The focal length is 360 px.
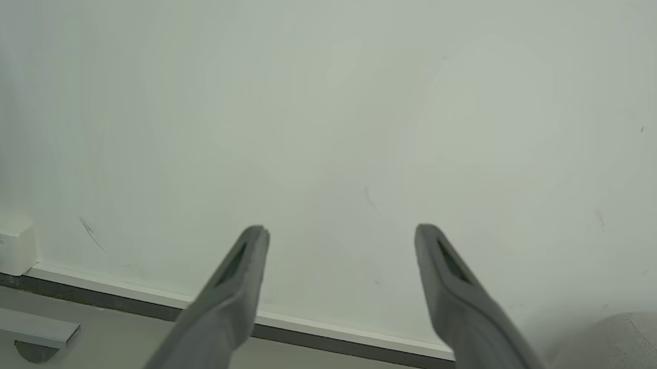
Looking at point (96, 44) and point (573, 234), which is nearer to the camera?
point (96, 44)

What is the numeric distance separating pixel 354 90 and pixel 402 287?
38.5cm

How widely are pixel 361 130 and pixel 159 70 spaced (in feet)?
1.041

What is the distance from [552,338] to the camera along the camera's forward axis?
2.443 ft

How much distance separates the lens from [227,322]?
0.258 ft

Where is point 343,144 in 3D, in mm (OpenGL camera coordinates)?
(25, 65, -590)

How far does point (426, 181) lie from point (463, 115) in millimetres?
121

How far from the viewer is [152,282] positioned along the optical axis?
69.5 centimetres

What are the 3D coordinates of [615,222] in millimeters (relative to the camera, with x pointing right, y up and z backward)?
(522, -69, -637)

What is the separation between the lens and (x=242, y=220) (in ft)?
2.108

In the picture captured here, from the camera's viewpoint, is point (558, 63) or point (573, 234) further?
point (573, 234)

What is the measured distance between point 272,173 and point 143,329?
0.411 m

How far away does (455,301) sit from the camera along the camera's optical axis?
0.244ft

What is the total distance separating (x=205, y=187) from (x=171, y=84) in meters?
0.171

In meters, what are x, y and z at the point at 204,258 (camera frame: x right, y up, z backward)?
(-0.232, -0.138, -0.675)

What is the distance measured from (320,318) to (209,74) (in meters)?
0.500

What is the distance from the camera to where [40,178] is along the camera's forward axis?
61.7cm

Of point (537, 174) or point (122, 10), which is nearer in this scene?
point (122, 10)

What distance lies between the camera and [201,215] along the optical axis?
64.1cm

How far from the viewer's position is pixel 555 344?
0.751 meters

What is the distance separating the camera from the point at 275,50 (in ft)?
1.770
